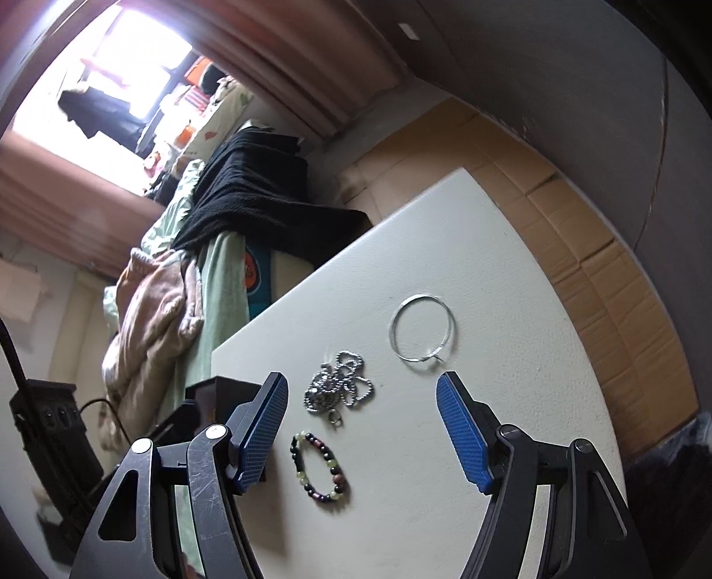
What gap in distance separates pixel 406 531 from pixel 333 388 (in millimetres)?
132

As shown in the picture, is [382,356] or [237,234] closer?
[382,356]

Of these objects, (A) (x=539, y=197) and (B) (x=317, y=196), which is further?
(B) (x=317, y=196)

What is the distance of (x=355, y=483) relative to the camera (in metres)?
0.17

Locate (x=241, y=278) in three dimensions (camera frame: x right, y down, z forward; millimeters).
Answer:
(-255, -28, 580)

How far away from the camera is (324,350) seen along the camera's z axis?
0.807ft

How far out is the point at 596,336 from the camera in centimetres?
39.5

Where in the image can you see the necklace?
(337, 391)

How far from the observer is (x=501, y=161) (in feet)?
2.25

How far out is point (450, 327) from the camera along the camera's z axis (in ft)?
0.58

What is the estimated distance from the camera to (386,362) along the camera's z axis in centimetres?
20.2

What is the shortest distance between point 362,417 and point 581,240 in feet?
2.06

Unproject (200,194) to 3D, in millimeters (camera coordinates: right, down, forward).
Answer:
(-648, -406, 975)

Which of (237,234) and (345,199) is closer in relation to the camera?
(237,234)

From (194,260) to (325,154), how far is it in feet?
3.41

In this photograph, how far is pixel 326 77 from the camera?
3.530 feet

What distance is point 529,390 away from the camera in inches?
5.07

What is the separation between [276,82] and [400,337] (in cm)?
137.8
